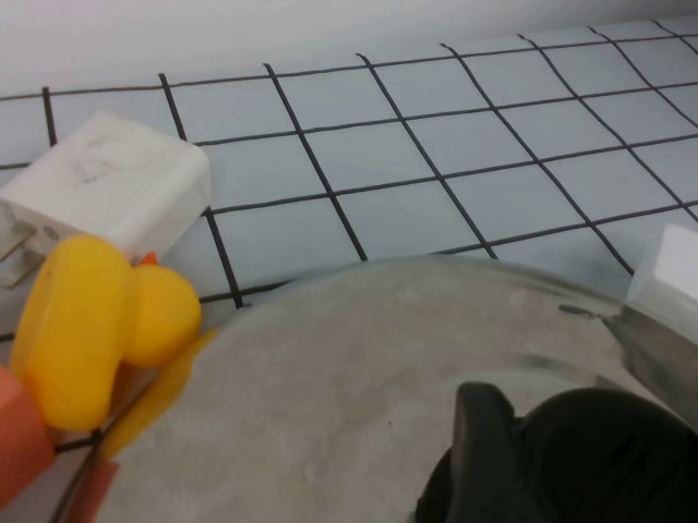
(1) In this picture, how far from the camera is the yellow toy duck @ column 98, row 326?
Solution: Roughly 183 millimeters.
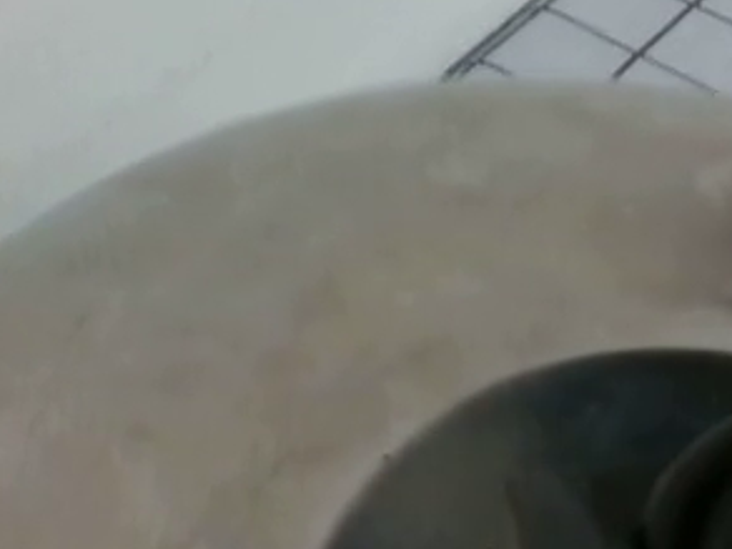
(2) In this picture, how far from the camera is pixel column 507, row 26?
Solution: Roughly 535 millimeters.
